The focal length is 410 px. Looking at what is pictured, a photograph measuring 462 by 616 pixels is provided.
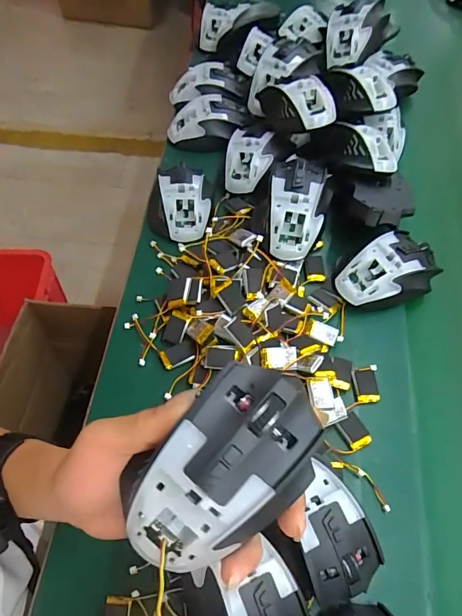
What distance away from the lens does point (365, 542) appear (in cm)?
27.9

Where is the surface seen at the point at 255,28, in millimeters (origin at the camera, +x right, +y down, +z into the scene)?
(29, -377, 652)

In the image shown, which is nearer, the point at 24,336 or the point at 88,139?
the point at 24,336

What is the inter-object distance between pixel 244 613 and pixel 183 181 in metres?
0.433

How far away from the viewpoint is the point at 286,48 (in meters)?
0.605

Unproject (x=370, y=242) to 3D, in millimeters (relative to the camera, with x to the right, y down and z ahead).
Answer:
(140, -61, 449)

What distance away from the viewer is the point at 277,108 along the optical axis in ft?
1.876

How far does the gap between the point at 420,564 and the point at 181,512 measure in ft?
0.803

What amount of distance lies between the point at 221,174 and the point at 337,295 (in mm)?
223

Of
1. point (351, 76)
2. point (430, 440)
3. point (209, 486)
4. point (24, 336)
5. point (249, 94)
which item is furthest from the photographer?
point (24, 336)

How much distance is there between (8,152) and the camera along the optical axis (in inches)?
70.19

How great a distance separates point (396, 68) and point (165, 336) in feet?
1.668

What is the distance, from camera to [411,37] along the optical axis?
95.2 centimetres

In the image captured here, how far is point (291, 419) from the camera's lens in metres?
0.190

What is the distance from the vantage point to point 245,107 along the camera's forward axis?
0.597 m

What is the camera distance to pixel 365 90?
0.561 metres

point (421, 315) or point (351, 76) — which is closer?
point (421, 315)

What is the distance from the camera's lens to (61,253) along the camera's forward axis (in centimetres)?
160.9

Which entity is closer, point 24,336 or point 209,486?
point 209,486

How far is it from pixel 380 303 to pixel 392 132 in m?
0.265

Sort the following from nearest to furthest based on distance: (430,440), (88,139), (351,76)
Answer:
(430,440)
(351,76)
(88,139)

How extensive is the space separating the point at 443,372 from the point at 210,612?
1.038 feet

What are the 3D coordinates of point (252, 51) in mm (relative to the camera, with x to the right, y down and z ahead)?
(26, -349, 653)
